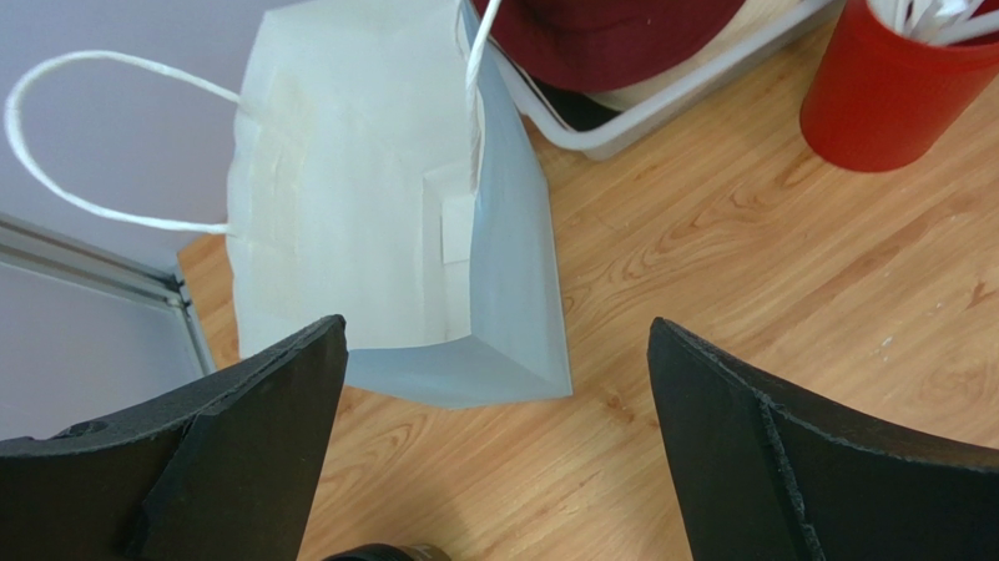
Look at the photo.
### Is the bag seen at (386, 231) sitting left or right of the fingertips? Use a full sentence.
The lateral correction needed for the bag is to the left.

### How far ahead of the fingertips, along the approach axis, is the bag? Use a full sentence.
Counting only the direction the gripper points, the bag is ahead of the jaw tips by 21.5 cm.

